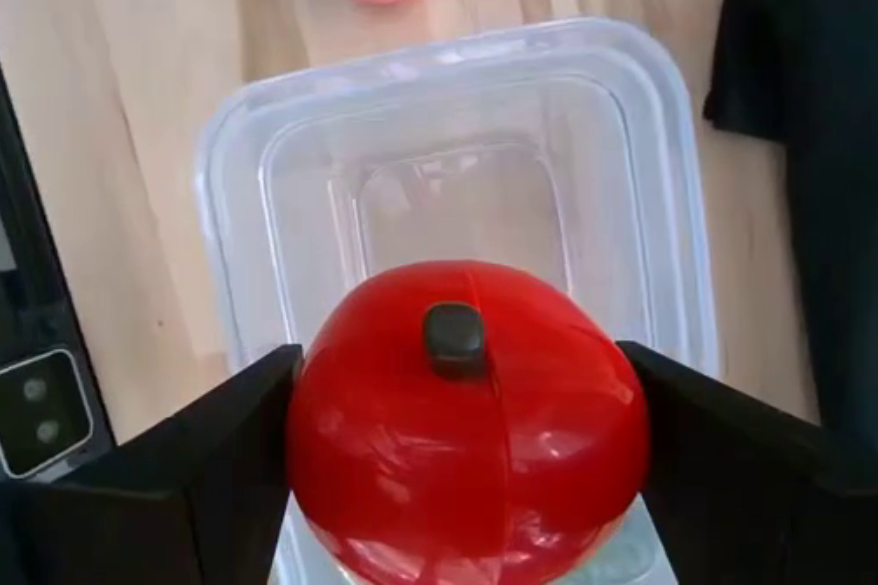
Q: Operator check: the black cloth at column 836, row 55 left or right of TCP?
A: Right!
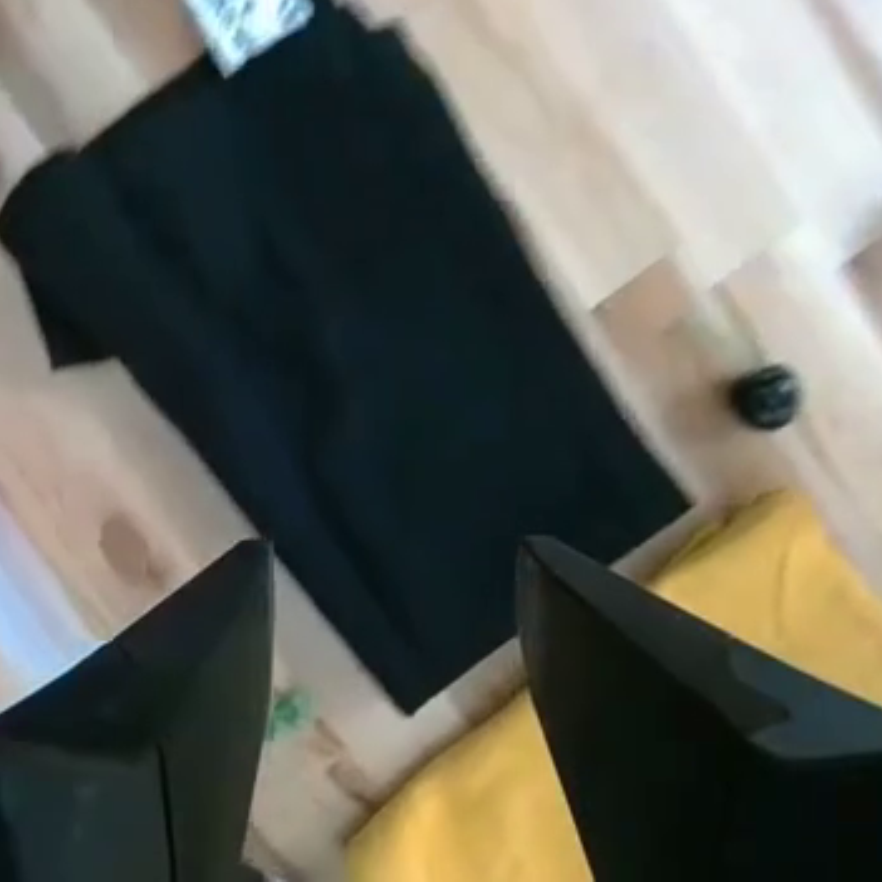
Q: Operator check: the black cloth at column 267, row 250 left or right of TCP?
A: Left!
